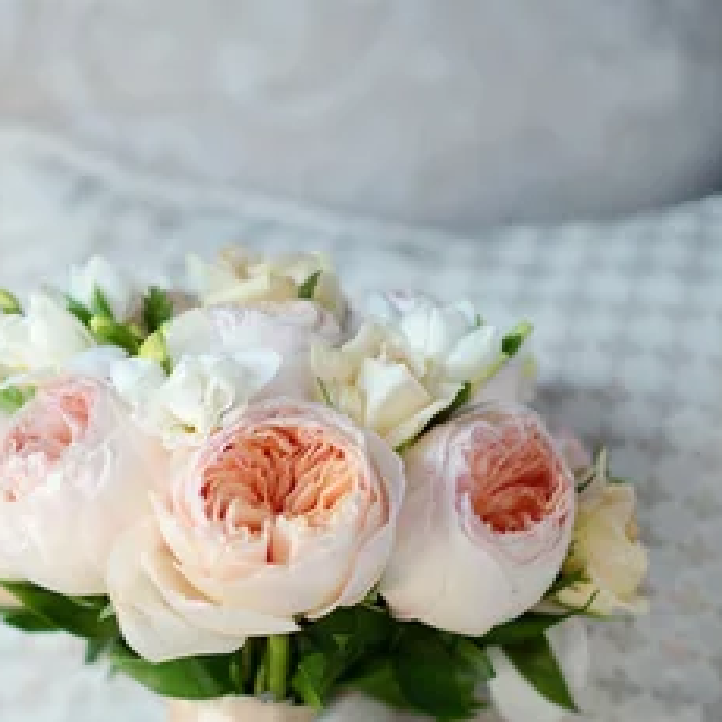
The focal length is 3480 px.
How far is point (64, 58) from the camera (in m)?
1.500
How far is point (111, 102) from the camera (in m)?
1.505
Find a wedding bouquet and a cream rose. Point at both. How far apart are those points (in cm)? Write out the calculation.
Wedding bouquet: at (262, 563), depth: about 110.7 cm
Cream rose: at (258, 532), depth: about 111.4 cm
Gap across the image: about 1.0 cm
Depth gap = 111.4 - 110.7 = 0.7 cm
Distance = sqrt(gap across the image^2 + depth gap^2) = sqrt(1.0^2 + 0.7^2) = 1.2 cm
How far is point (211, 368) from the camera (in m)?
1.132
